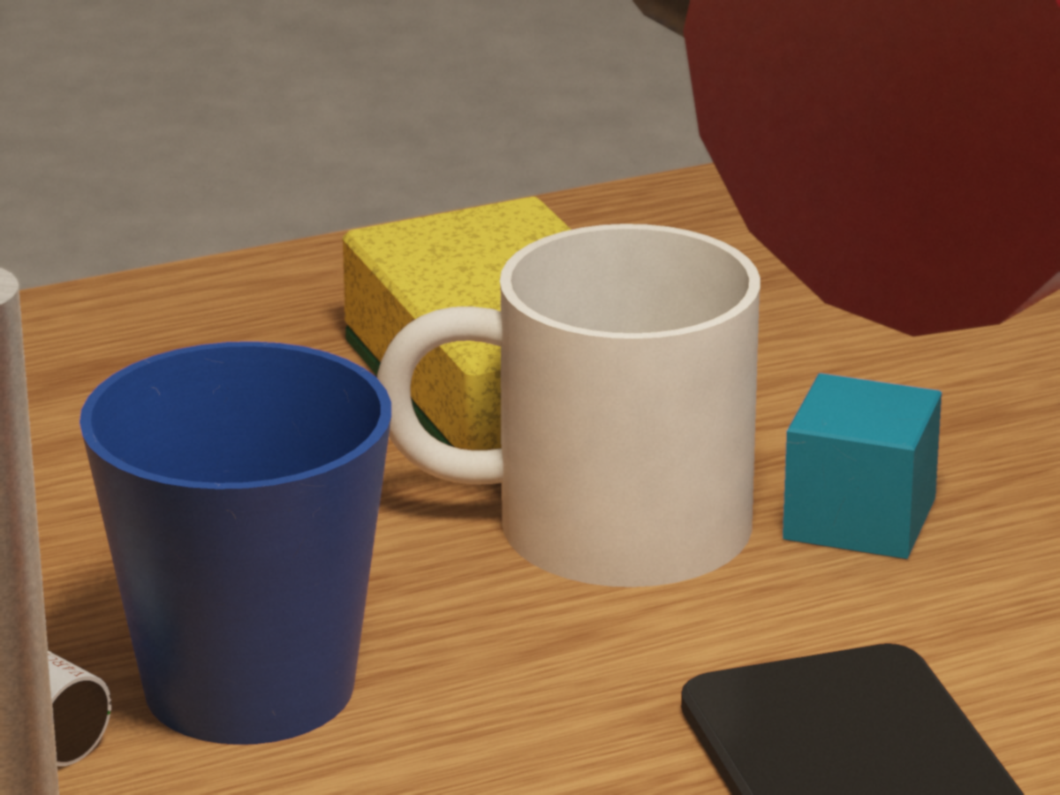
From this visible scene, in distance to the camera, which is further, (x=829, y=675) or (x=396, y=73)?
(x=396, y=73)

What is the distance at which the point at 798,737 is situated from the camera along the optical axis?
926mm

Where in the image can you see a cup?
(241,556)

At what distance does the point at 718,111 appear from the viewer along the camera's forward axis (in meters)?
0.515

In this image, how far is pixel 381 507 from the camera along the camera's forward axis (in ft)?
3.453

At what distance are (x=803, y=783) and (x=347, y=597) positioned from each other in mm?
131

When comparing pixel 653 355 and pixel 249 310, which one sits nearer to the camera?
pixel 653 355

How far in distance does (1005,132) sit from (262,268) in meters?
0.736

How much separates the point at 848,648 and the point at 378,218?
5.661ft

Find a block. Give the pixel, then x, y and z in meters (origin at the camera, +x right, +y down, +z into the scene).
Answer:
[861,465], at (0.097, 0.020, 1.014)

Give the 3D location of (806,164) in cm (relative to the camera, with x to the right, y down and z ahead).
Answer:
(4.0, -3.4, 50.7)

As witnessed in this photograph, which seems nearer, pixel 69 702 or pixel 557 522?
pixel 69 702

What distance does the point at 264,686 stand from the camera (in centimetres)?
92.7

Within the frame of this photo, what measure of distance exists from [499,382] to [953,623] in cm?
15.8

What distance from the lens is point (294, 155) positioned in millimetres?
2773

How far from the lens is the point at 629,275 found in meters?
1.044

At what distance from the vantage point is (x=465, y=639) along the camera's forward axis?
0.986 metres

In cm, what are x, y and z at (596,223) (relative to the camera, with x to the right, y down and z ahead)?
(2.4, -6.2, 123.1)

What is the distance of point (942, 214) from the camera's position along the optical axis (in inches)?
19.41
